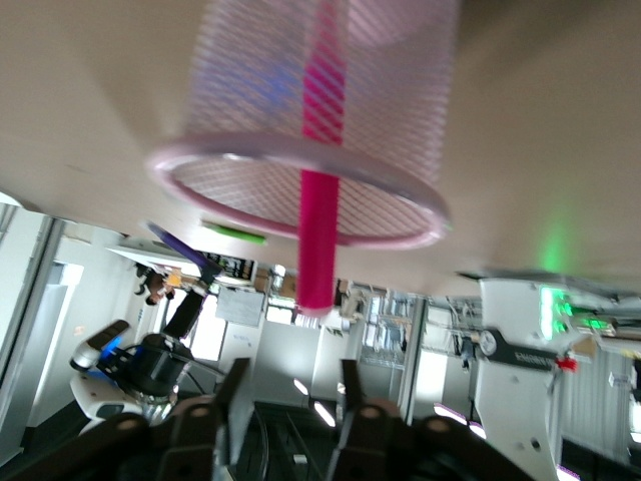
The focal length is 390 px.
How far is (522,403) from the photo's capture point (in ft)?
2.130

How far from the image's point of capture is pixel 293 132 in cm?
10.8

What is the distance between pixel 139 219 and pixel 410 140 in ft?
2.557

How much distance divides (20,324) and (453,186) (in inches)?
43.05

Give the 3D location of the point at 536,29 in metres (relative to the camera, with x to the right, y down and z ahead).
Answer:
(0.084, -0.083, 0.151)

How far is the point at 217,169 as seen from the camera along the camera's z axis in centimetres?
14.4

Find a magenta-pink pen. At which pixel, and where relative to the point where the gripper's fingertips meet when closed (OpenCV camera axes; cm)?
[321,200], offset (1.0, -7.3, -3.7)

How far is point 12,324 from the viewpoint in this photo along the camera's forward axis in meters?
0.946

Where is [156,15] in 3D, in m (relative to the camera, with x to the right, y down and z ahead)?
(-0.079, -0.108, 0.183)

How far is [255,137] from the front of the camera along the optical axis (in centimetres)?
9.3

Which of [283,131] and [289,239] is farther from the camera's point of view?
[289,239]

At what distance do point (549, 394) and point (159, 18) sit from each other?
74.5 cm

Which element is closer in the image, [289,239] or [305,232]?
[305,232]

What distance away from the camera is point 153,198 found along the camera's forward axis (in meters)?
0.579

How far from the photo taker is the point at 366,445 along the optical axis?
0.100m

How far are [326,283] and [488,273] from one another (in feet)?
2.042

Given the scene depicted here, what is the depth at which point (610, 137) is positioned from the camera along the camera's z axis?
0.708 feet

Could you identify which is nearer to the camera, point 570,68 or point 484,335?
point 570,68
